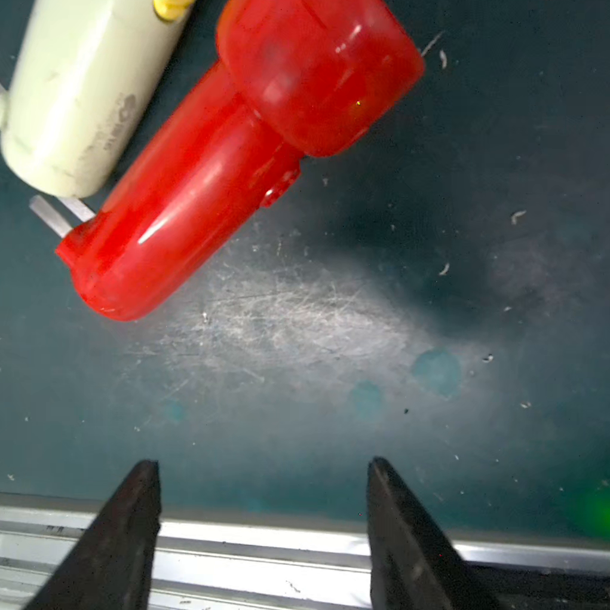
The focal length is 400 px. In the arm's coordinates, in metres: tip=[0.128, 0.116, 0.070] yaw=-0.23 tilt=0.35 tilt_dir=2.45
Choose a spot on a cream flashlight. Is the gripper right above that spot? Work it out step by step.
Cream flashlight: at (91, 60)
Spot straight below the gripper: (311, 342)
Offset right in the picture ≈ -0.060 m
Offset up in the picture ≈ 0.090 m
Picture right, in the arm's axes = (cos(yaw), sin(yaw)) = (cos(-0.23), sin(-0.23)) = (0.974, -0.228)
Picture up, in the arm's axes = (-sin(yaw), cos(yaw)) = (0.228, 0.974)
Move = offset right · picture right + offset up · picture up = -0.060 · (0.974, -0.228) + 0.090 · (0.228, 0.974) = (-0.038, 0.101) m
Target = tip + move = (0.128, 0.116) + (-0.038, 0.101) = (0.090, 0.217) m
Distance to move = √((-0.038)² + 0.101²) = 0.108 m
Lined up (within 0.02 m)? 0.108 ≥ 0.02, so no
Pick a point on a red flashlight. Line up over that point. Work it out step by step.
Red flashlight: at (226, 152)
Spot straight below the gripper: (311, 342)
Offset right in the picture ≈ -0.020 m
Offset up in the picture ≈ 0.068 m
Picture right, in the arm's axes = (cos(yaw), sin(yaw)) = (cos(-0.23), sin(-0.23)) = (0.974, -0.228)
Picture up, in the arm's axes = (-sin(yaw), cos(yaw)) = (0.228, 0.974)
Move = offset right · picture right + offset up · picture up = -0.020 · (0.974, -0.228) + 0.068 · (0.228, 0.974) = (-0.004, 0.071) m
Target = tip + move = (0.128, 0.116) + (-0.004, 0.071) = (0.124, 0.187) m
Distance to move = √((-0.004)² + 0.071²) = 0.071 m
Lined up already (within 0.02 m)? 0.071 ≥ 0.02, so no
